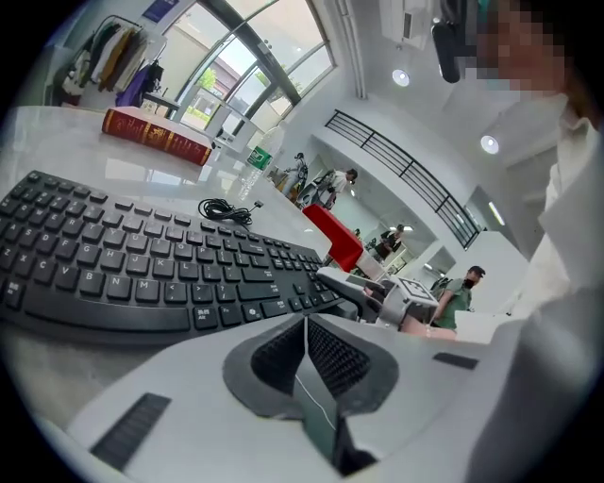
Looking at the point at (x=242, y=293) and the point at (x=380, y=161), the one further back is the point at (x=380, y=161).
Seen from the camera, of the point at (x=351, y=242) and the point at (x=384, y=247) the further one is the point at (x=384, y=247).
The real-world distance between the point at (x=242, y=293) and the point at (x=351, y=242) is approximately 1.36 m.
